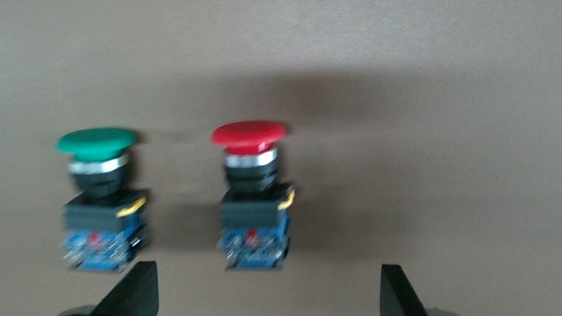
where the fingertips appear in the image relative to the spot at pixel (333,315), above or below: Above
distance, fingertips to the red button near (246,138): 6.6 centimetres
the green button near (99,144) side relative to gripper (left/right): Left
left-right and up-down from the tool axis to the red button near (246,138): Left by 1.5 centimetres; up by 5.5 centimetres
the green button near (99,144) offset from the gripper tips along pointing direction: 4.3 centimetres
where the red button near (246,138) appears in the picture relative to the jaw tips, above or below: Above
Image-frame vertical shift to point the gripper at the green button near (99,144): Up
